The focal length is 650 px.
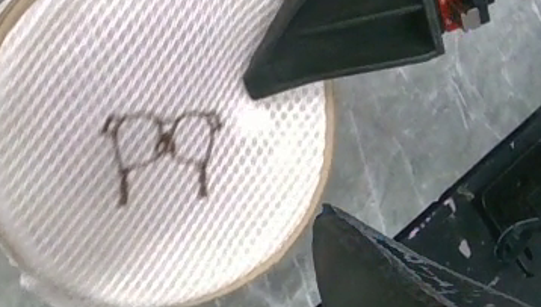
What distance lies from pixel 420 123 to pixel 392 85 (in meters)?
0.034

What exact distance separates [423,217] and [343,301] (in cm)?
35.9

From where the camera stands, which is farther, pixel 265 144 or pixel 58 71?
pixel 265 144

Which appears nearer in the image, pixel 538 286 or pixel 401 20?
pixel 401 20

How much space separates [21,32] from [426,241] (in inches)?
12.75

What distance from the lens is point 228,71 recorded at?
28.1 cm

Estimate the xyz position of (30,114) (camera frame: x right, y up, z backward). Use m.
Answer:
(-0.091, 0.015, -0.238)

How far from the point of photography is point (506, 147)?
1.728 feet

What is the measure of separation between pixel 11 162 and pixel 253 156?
0.351 ft

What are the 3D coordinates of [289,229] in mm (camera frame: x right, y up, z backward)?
(7, -35, -308)

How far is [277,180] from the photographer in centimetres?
30.2

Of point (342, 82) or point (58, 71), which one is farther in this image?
point (342, 82)

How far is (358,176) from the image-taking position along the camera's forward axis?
453 millimetres

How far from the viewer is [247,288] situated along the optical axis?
15.46 inches

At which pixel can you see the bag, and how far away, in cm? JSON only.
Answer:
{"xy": [153, 74], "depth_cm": 26.1}

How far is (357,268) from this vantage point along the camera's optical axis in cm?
12.0

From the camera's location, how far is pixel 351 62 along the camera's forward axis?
27.8cm

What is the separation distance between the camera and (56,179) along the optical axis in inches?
9.74
